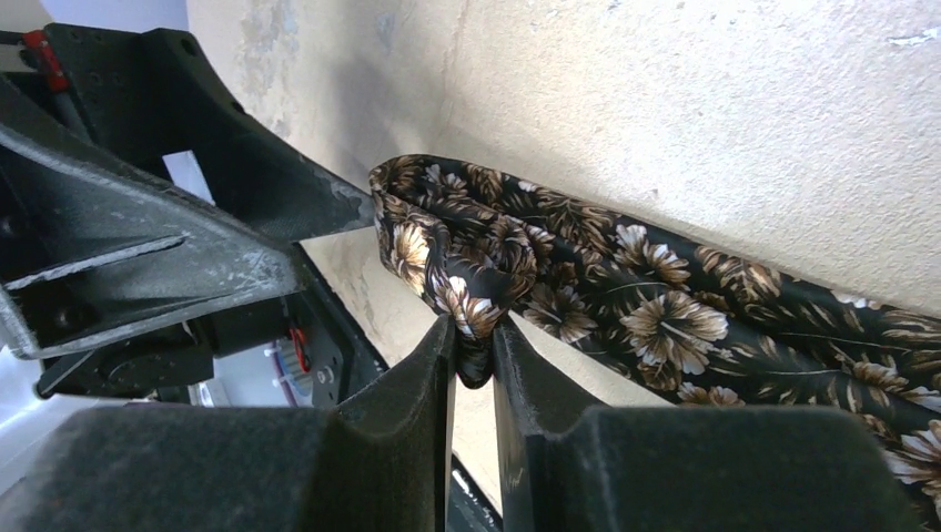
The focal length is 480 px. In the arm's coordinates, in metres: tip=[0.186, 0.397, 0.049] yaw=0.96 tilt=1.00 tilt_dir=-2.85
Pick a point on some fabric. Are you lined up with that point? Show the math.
Fabric: pixel (720, 331)
Where the gripper would land if it went straight down: (531, 303)
Gap right in the image ≈ 0.062 m
Gap up in the image ≈ 0.013 m (measured parallel to the ground, though from here the point appears below the landing spot)
Image right, in the arm's axes = (cos(yaw), sin(yaw)) = (cos(0.96), sin(0.96)) = (0.574, 0.819)
Image up, in the arm's axes = (-sin(yaw), cos(yaw)) = (-0.819, 0.574)
Move = gap right × image right + gap up × image up = 0.062 × (0.574, 0.819) + 0.013 × (-0.819, 0.574) = (0.025, 0.058) m
Target = tip + move = (0.186, 0.397) + (0.025, 0.058) = (0.211, 0.455) m
Distance to move = √(0.025² + 0.058²) = 0.063 m
Lined up (within 0.02 m)? 0.063 ≥ 0.02, so no
